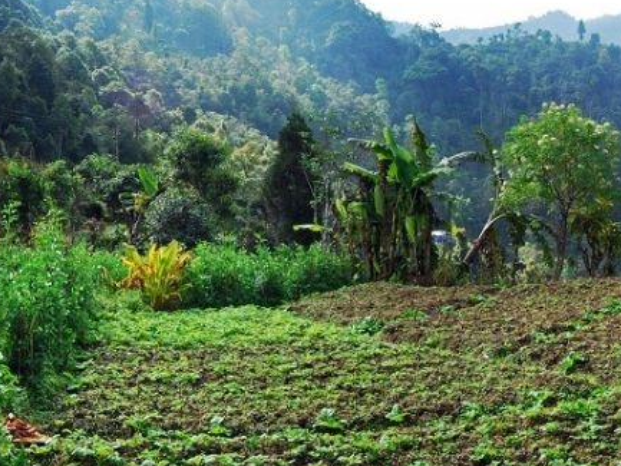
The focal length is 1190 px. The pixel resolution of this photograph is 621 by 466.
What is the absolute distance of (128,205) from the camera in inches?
952

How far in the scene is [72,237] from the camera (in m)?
17.0

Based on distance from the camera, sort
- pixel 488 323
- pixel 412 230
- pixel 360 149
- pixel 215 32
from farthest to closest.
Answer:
1. pixel 215 32
2. pixel 360 149
3. pixel 412 230
4. pixel 488 323

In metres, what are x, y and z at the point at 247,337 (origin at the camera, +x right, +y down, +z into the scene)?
(-0.54, 0.93, 10.76)

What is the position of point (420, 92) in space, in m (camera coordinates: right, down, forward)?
(5.72, -7.23, 60.42)

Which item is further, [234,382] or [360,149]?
[360,149]

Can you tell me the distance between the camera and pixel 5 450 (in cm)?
488

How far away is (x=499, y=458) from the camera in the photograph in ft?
20.9

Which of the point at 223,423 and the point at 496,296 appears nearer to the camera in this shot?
the point at 223,423

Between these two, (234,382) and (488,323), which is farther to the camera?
(488,323)

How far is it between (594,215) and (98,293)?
801cm

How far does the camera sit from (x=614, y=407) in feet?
23.9

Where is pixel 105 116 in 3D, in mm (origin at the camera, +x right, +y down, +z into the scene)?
(-7236, -4173, 42936)

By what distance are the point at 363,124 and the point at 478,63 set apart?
11.1 m

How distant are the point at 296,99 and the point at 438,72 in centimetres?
790

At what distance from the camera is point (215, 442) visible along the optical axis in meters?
6.89

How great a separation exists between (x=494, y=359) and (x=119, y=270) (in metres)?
6.56

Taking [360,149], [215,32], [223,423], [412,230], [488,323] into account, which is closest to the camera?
[223,423]

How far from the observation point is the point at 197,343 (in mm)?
10440

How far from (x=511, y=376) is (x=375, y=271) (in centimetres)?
725

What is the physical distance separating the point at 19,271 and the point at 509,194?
31.3 feet

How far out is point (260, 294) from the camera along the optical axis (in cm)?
1495

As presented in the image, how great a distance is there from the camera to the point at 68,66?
46.1 m
